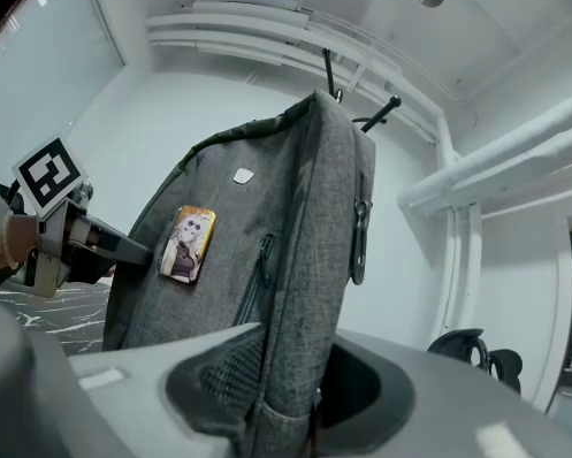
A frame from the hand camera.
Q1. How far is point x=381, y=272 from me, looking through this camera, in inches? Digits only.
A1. 45.2

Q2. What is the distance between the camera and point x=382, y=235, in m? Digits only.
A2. 1.217

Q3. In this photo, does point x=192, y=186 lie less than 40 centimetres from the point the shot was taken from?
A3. Yes

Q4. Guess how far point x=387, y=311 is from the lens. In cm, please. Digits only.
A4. 109.2

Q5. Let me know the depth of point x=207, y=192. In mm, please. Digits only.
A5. 179

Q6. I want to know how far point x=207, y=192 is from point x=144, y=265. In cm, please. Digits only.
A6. 10.8

